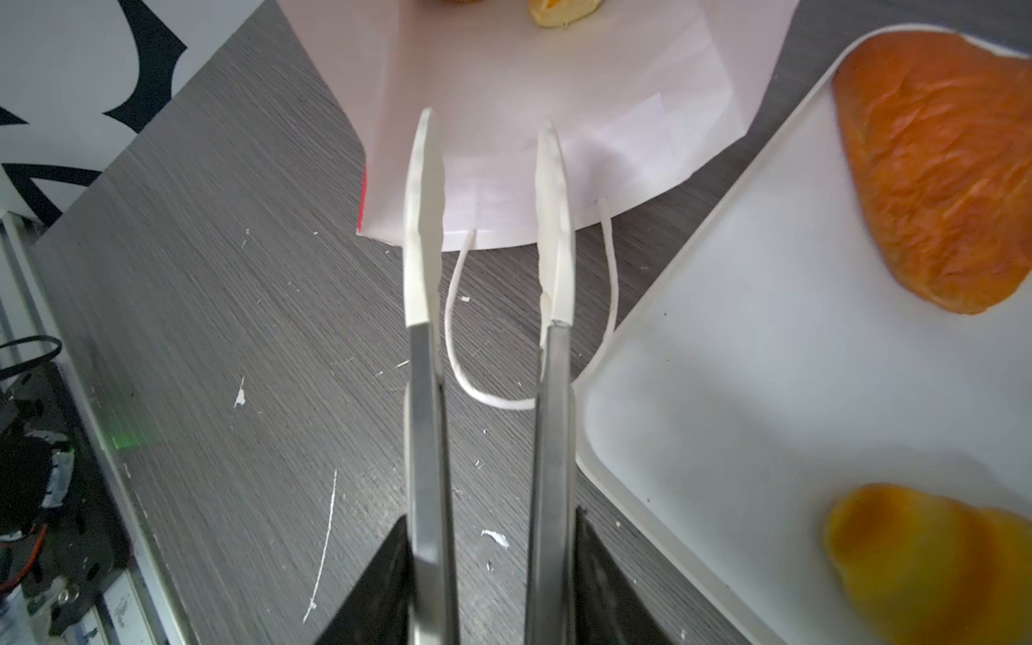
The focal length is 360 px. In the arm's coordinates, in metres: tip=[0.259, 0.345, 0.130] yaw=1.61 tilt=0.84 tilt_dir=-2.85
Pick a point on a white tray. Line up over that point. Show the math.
White tray: at (753, 363)
Where the gripper would land: (545, 494)
Offset right in the image ≈ 0.113 m
Offset up in the image ≈ 0.061 m
Image right, in the arm's axes = (cos(yaw), sin(yaw)) = (cos(1.61), sin(1.61)) = (-0.039, 0.999)
Image up, in the arm's axes = (-sin(yaw), cos(yaw)) = (-0.999, -0.039)
Move = offset right × image right + offset up × image up = 0.113 × (-0.039, 0.999) + 0.061 × (-0.999, -0.039) = (-0.065, 0.111) m
Target = tip + move = (0.259, 0.345) + (-0.065, 0.111) = (0.194, 0.456) m
Distance to move = √((-0.065)² + 0.111²) = 0.129 m
Lined up already (within 0.02 m)? 0.129 ≥ 0.02, so no
